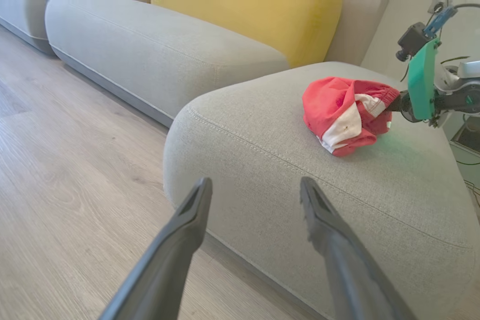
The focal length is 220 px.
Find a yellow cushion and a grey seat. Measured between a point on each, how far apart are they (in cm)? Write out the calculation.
Yellow cushion: at (263, 23), depth ~ 102.7 cm
Grey seat: at (404, 191), depth ~ 29.7 cm
Offset in the image plane ~ 69.6 cm
Depth offset = 102.7 - 29.7 = 73.0 cm
Total distance = sqrt(offset in the image plane**2 + depth offset**2) = sqrt(69.6**2 + 73.0**2) = 100.9 cm
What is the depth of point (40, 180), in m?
0.571
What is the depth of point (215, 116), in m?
0.377
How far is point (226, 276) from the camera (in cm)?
49.1
